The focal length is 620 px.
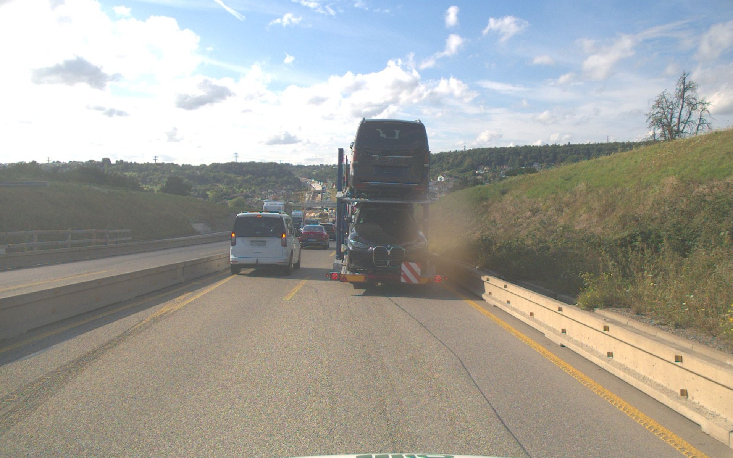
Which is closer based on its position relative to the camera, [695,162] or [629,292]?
[629,292]

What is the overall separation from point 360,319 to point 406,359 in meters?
3.02

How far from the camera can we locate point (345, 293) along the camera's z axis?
13707 millimetres

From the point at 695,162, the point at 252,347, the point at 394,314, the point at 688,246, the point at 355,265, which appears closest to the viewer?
the point at 252,347

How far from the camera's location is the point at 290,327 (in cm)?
918

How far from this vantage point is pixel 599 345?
713 cm

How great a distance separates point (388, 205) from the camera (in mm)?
15229

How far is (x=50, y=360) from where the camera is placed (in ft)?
22.4

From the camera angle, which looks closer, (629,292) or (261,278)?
(629,292)

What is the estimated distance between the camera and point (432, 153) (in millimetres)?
14067

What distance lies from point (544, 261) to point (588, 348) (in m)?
9.40

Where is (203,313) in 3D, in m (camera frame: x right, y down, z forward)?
(-2.85, 1.43, 10.41)

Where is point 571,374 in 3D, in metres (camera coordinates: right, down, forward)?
(2.04, 1.46, 6.32)

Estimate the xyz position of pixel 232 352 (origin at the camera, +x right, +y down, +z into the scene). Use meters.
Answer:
(-1.65, 1.43, 7.29)

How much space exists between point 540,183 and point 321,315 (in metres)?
41.0

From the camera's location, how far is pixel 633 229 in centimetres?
1802

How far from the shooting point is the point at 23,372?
6306 mm

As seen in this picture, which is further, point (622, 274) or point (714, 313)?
point (622, 274)

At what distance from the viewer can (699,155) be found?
1108 inches

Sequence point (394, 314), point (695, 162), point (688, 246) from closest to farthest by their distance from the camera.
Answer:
point (394, 314) < point (688, 246) < point (695, 162)

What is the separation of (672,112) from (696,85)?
158 inches

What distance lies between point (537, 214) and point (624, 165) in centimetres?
558

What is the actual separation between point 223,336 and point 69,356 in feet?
6.47
